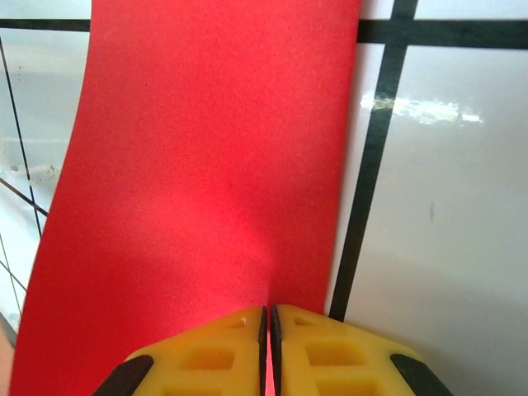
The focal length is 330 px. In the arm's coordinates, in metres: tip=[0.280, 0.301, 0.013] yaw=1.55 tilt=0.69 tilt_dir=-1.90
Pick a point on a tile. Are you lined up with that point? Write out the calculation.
Tile: at (439, 286)
Where the gripper would land if lowered straight down: (274, 318)
Gap right in the picture ~ 0.041 m
Gap up in the picture ~ 0.024 m
Picture right, in the arm's axes = (cos(yaw), sin(yaw)) = (cos(1.55), sin(1.55)) = (0.021, 1.000)
Picture up, in the arm's axes = (-sin(yaw), cos(yaw)) = (-1.000, 0.021)
Move = gap right * picture right + gap up * picture up = 0.041 * (0.021, 1.000) + 0.024 * (-1.000, 0.021) = (-0.023, 0.042) m
Goal = tip + move = (0.280, 0.301) + (-0.023, 0.042) = (0.257, 0.343) m
Length of the move = sqrt((-0.023)**2 + 0.042**2) = 0.048 m
Lined up (within 0.02 m)? 0.048 >= 0.02, so no
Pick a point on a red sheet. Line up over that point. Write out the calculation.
Red sheet: at (193, 214)
Where the gripper would land if lowered straight down: (274, 318)
Gap right in the picture ~ -0.029 m
Gap up in the picture ~ 0.027 m
Picture right, in the arm's axes = (cos(yaw), sin(yaw)) = (cos(1.55), sin(1.55)) = (0.021, 1.000)
Picture up, in the arm's axes = (-sin(yaw), cos(yaw)) = (-1.000, 0.021)
Move = gap right * picture right + gap up * picture up = -0.029 * (0.021, 1.000) + 0.027 * (-1.000, 0.021) = (-0.028, -0.028) m
Goal = tip + move = (0.280, 0.301) + (-0.028, -0.028) = (0.252, 0.273) m
Length of the move = sqrt((-0.028)**2 + (-0.028)**2) = 0.040 m
Lined up already (within 0.02 m)? 0.040 >= 0.02, so no
